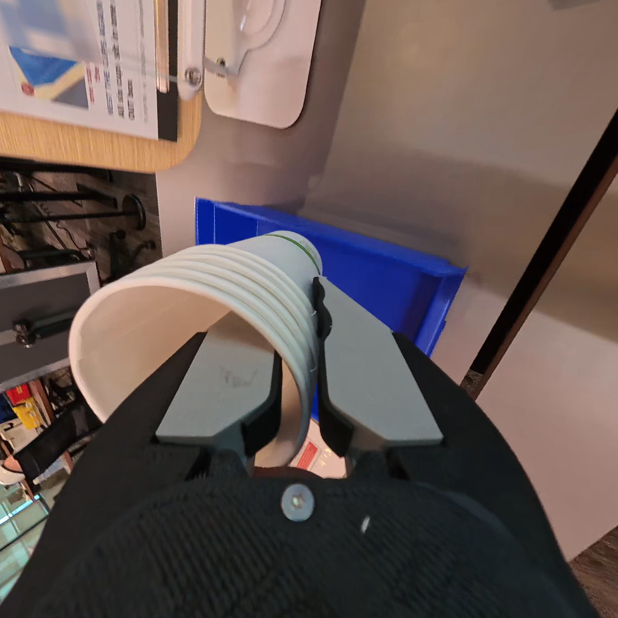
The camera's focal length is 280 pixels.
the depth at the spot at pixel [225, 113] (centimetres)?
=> 37.9 cm
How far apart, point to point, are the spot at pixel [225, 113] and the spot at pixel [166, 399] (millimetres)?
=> 430 mm
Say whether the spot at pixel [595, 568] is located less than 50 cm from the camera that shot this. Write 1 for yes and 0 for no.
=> 0
